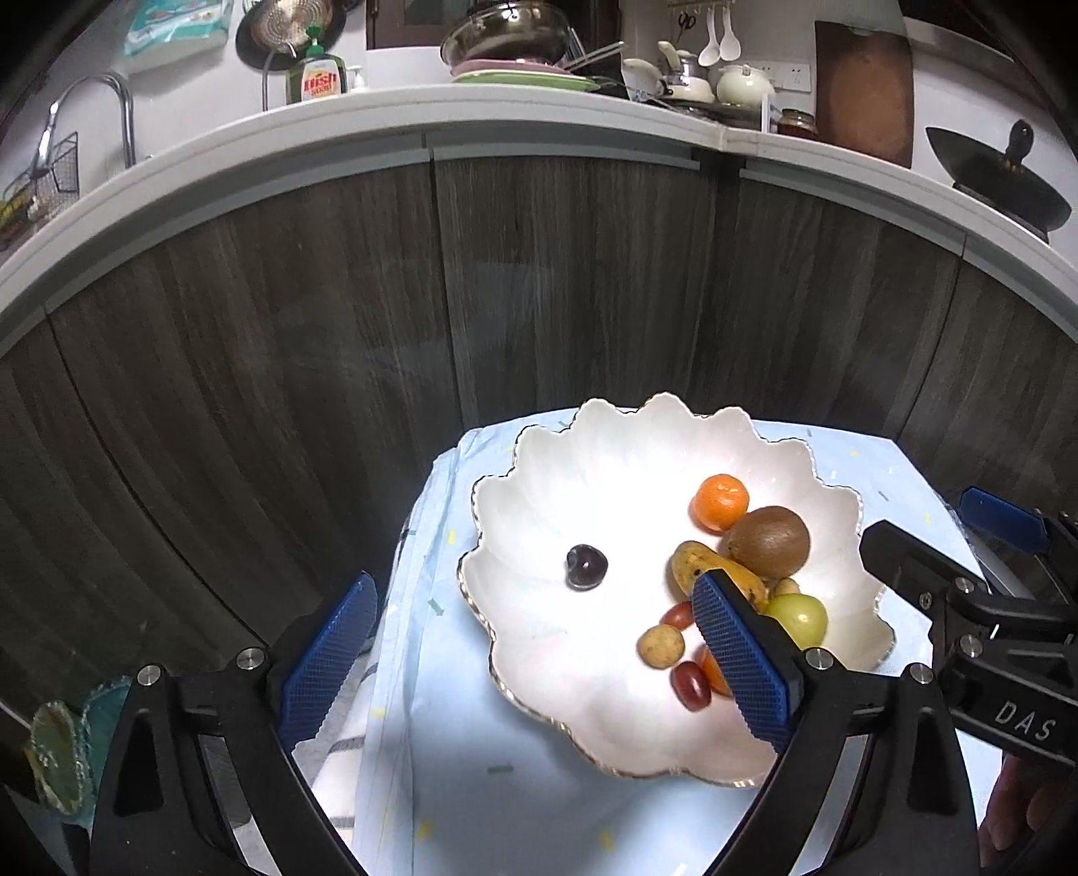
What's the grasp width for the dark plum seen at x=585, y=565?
Maybe 2.7 centimeters.

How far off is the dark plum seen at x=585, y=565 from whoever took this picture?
Roughly 25.9 centimeters from the viewpoint.

